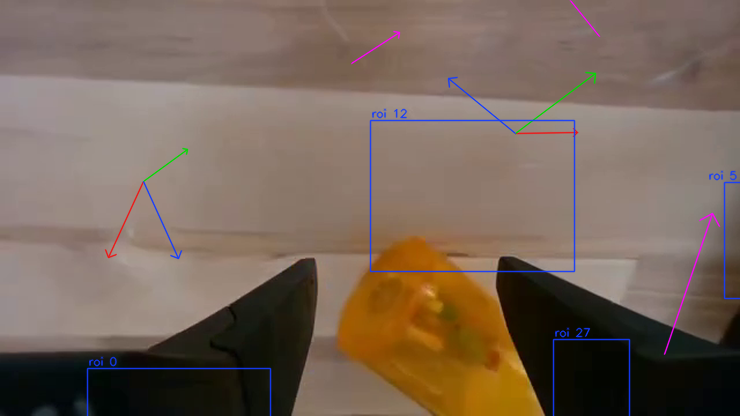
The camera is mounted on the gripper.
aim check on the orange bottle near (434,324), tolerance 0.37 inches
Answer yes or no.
No.
